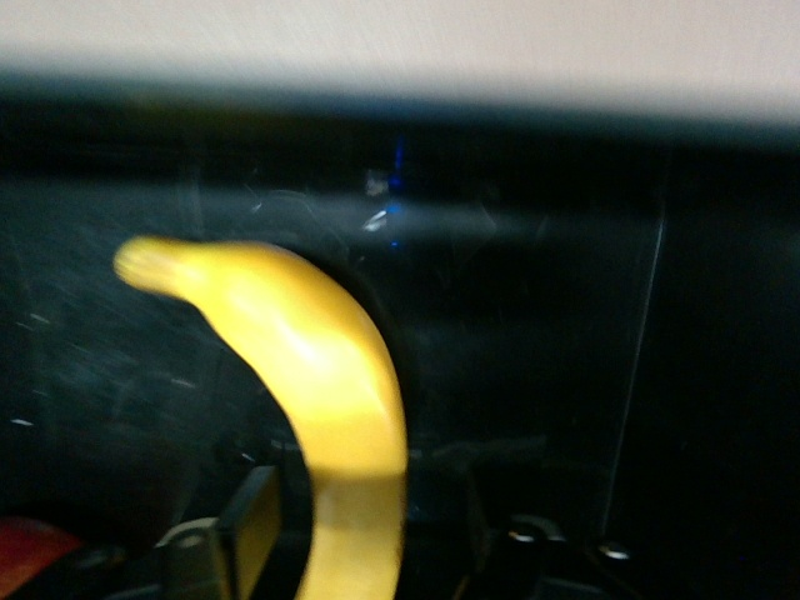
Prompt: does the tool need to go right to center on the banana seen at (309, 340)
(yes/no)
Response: no

